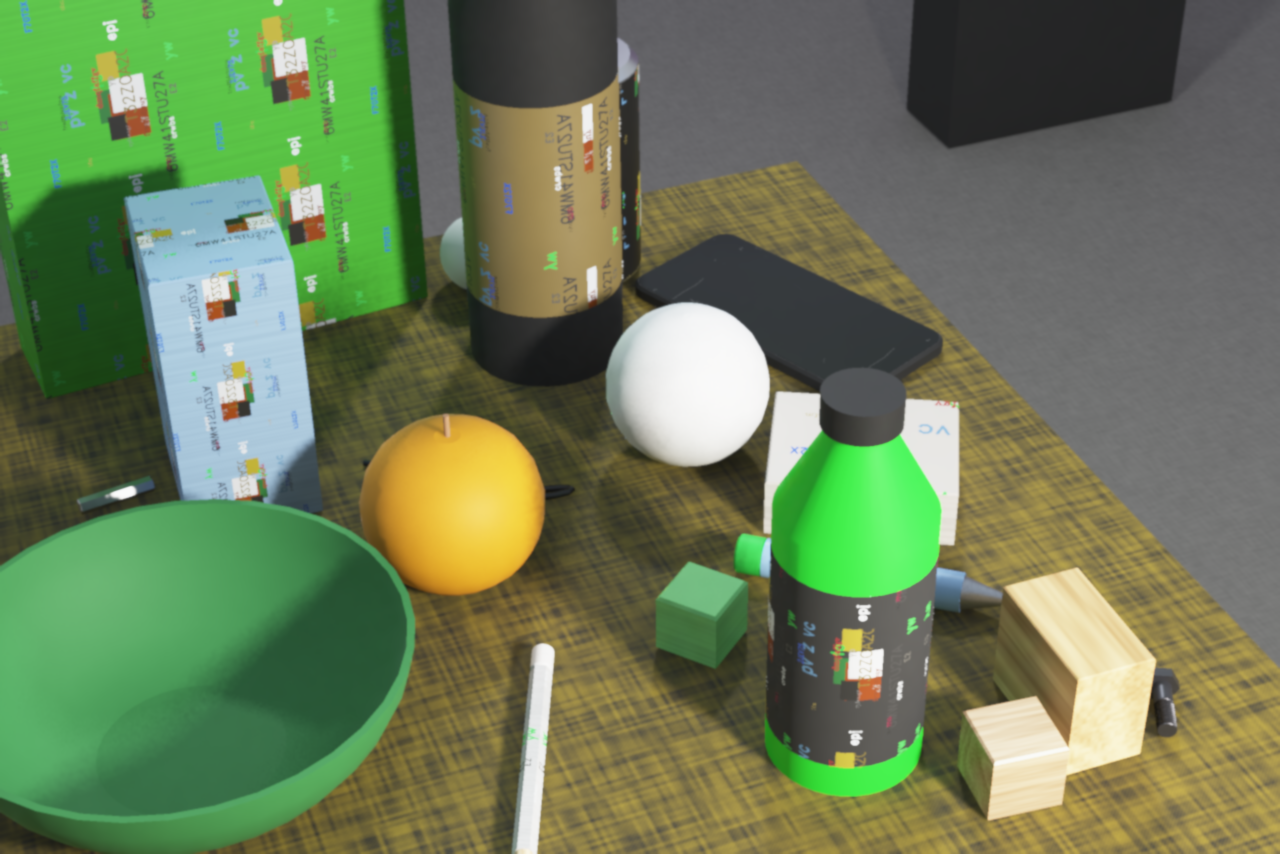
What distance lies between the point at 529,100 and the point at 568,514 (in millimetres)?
185

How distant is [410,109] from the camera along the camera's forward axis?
3.472ft

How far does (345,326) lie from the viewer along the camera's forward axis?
3.612 ft

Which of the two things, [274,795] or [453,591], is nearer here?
[274,795]

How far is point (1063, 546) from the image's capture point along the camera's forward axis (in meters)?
0.951

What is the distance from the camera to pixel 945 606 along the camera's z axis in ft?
2.984

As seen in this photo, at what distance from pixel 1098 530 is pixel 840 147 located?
5.628 feet

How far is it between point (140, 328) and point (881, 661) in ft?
1.447

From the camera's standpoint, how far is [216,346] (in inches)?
35.88

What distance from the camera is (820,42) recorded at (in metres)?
2.866

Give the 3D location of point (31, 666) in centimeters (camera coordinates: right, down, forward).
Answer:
(-24.0, 9.5, 86.1)

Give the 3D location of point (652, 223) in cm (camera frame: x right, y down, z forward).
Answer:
(0.7, -11.0, 118.1)

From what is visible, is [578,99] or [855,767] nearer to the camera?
[855,767]

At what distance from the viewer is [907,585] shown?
775mm

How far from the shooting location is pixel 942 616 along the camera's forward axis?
35.98 inches

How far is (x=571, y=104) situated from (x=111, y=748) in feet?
1.127

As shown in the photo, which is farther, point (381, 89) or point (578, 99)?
point (381, 89)
